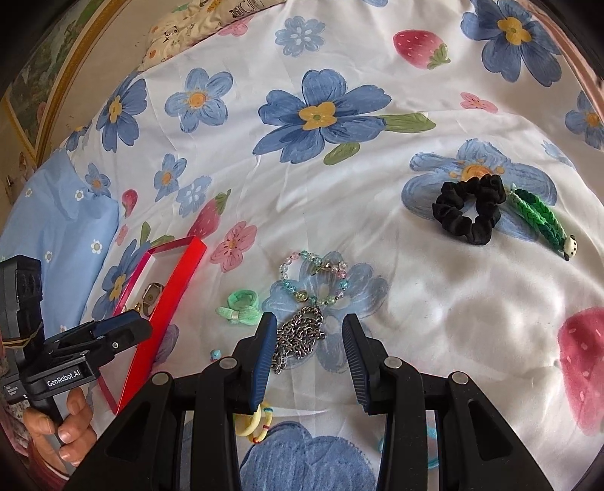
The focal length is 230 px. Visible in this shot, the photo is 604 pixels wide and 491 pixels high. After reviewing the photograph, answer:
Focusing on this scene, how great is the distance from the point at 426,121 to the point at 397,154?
0.108m

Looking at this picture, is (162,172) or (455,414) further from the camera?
(162,172)

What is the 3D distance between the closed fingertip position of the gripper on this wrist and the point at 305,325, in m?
0.058

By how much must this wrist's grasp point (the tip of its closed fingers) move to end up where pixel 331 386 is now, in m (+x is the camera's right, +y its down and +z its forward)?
(0.016, 0.050, 0.013)

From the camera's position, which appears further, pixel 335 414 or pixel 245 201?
pixel 245 201

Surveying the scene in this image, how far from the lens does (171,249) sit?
37.7 cm

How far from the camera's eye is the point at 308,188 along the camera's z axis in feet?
0.919

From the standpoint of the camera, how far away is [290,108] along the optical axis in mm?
414

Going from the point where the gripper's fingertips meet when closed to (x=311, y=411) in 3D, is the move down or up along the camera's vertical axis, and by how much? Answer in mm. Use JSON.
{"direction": "down", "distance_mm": 66}

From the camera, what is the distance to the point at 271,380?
163mm

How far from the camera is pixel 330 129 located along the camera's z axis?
36.0 cm

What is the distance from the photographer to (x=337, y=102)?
370 mm

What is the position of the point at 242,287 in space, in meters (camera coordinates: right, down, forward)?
(-0.068, 0.030, 0.240)

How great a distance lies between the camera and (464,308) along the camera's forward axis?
0.131 m

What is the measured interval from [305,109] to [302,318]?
0.412 m

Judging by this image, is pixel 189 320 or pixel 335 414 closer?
pixel 335 414

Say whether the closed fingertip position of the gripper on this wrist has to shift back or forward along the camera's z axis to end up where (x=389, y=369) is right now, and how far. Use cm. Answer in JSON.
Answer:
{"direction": "back", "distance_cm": 5.6}

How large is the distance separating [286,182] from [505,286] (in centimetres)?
28.3

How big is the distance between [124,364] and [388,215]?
0.432 meters

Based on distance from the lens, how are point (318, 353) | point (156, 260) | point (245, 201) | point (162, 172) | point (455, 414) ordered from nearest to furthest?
point (455, 414) → point (318, 353) → point (245, 201) → point (156, 260) → point (162, 172)

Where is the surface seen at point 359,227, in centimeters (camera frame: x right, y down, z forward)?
(4.9, -2.9, 21.2)

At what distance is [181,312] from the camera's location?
265 millimetres

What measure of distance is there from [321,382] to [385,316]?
0.215 ft

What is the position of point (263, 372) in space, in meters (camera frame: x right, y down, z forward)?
(-0.017, 0.045, 0.084)

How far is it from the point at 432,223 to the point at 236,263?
0.705 ft

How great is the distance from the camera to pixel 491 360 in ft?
0.332

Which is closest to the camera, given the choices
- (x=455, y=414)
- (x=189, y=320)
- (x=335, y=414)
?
(x=455, y=414)
